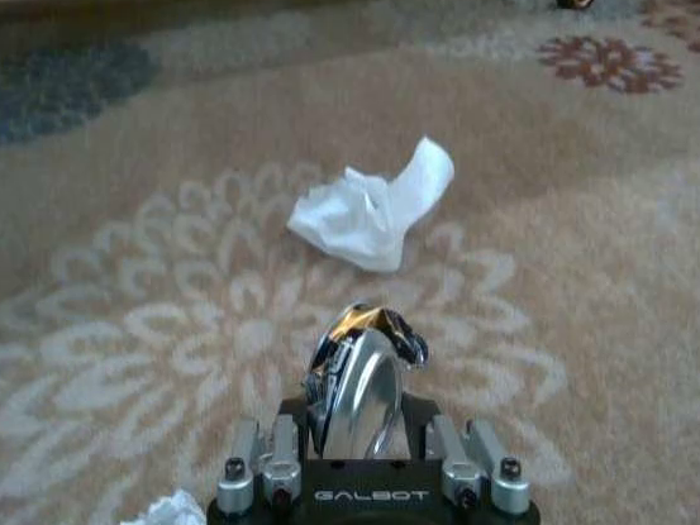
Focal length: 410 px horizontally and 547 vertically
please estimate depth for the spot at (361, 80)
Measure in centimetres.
Depth: 64.6 cm.
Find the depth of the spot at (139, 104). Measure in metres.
0.607 m, roughly.
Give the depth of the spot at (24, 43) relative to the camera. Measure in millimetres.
The camera is 807 mm from the spot at (24, 43).
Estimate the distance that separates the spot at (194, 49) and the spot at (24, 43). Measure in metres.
Roughly 0.368 m in a straight line.
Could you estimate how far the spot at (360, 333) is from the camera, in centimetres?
Around 19.8 cm.
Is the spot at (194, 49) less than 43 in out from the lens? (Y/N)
Y
